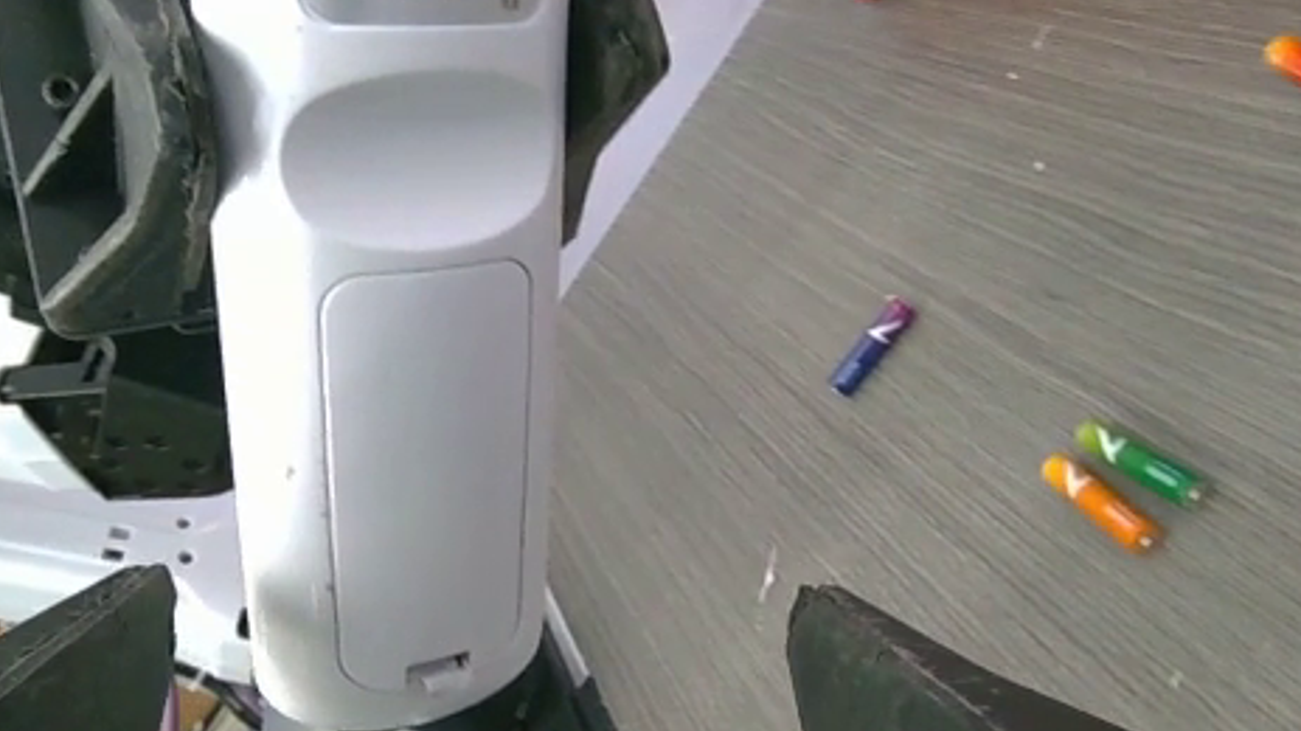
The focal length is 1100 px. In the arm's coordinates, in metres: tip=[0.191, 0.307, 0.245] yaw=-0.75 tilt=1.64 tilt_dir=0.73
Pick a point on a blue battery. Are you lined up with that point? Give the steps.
Blue battery: at (897, 316)
Spot straight below the gripper: (478, 596)
Error right in the image ≈ -0.017 m (measured parallel to the ground, though from here the point appears right of the landing spot)
Error up in the image ≈ 0.259 m
Image right, in the arm's axes = (cos(yaw), sin(yaw)) = (cos(-0.75), sin(-0.75)) = (0.732, -0.682)
Image up, in the arm's axes = (-sin(yaw), cos(yaw)) = (0.682, 0.732)
Move = error right * image right + error up * image up = -0.017 * (0.732, -0.682) + 0.259 * (0.682, 0.732) = (0.164, 0.201) m
Target = tip + move = (0.191, 0.307) + (0.164, 0.201) = (0.355, 0.508) m
Length of the move = sqrt(0.164^2 + 0.201^2) = 0.259 m
Lined up (within 0.02 m)? 0.259 >= 0.02, so no
